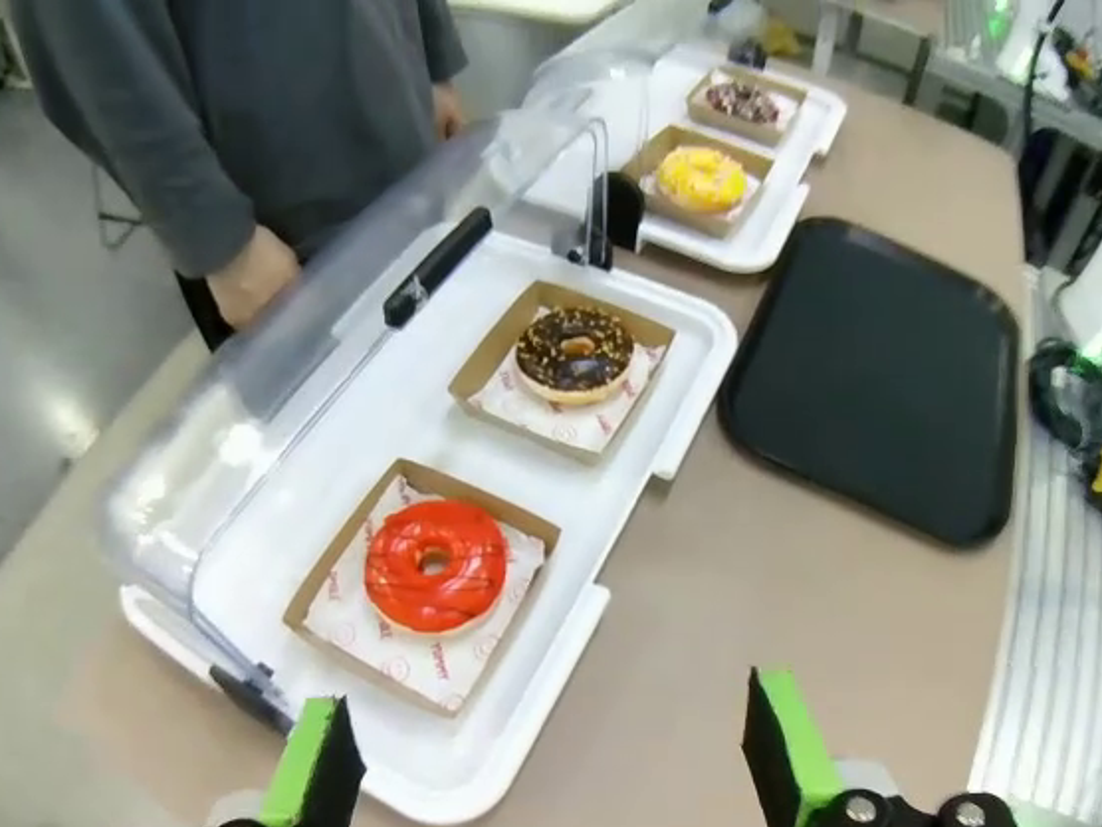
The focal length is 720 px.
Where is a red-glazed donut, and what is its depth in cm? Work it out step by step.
Position in the image: (437, 554)
Endpoints: (365, 568), (504, 568)
Span in pixels = 504 - 365 = 139 px
Physical span ≈ 8.9 cm
Depth = focal length * physical span / span in pixels = 720 * 8.9 / 139 = 46.1 cm
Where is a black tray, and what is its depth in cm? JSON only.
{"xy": [869, 385], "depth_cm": 56.9}
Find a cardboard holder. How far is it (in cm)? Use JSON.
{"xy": [649, 332], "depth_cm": 57.5}
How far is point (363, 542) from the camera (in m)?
0.482
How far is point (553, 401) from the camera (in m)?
0.548
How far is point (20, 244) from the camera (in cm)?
209.1
